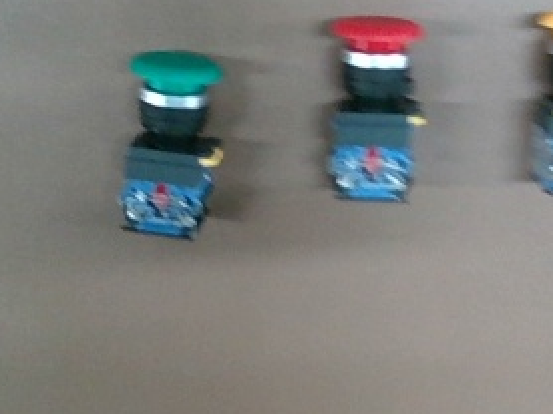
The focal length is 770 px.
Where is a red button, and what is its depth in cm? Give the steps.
Position in the image: (370, 32)
Edges: (335, 34), (420, 34)
Apparent size = 420 - 335 = 85 px
Actual size ≈ 3.5 cm
Depth = focal length * actual size / apparent size = 770 * 3.5 / 85 = 31.7 cm
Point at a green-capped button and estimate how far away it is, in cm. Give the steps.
Position in the image: (172, 72)
Edges: (134, 73), (221, 73)
Apparent size = 221 - 134 = 87 px
Actual size ≈ 3.5 cm
Depth = focal length * actual size / apparent size = 770 * 3.5 / 87 = 31.0 cm
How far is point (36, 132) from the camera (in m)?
0.355
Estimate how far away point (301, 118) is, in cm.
35.5
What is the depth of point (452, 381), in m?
0.394
